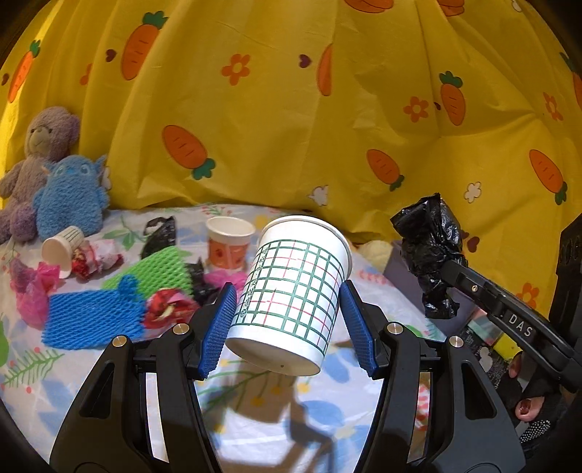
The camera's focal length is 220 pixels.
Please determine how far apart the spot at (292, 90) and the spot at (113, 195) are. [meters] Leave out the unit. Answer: 0.45
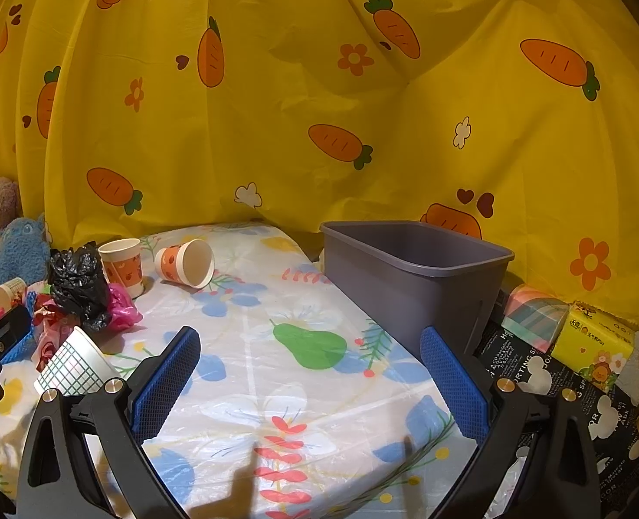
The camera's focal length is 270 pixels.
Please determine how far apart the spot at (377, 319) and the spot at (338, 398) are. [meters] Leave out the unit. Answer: 0.12
